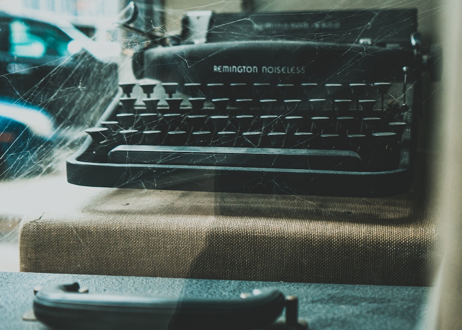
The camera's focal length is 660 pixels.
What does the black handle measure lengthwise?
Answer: Maybe 146 mm.
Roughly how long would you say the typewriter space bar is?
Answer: Around 193 mm, longest side.
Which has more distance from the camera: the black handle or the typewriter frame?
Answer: The typewriter frame is the farther one.
